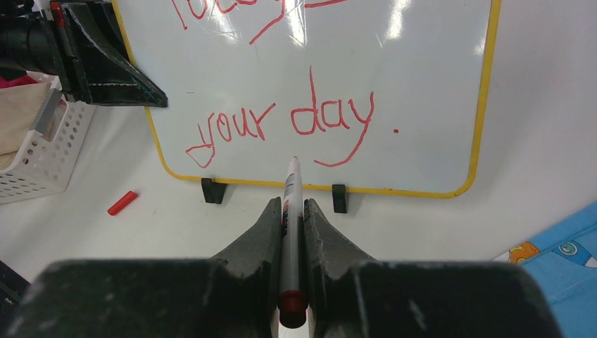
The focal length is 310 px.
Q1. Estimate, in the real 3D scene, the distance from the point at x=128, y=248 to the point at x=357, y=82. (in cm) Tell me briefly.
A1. Best guess: 33.7 cm.

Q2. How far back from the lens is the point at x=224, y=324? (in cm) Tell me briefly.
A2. I'd say 4.5 cm.

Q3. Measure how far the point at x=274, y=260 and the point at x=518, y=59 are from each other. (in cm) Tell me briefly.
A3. roughly 43.1 cm

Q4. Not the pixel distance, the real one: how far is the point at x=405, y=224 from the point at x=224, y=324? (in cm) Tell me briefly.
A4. Straight line: 29.1 cm.

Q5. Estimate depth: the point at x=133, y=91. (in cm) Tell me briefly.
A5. It's roughly 33.1 cm from the lens.

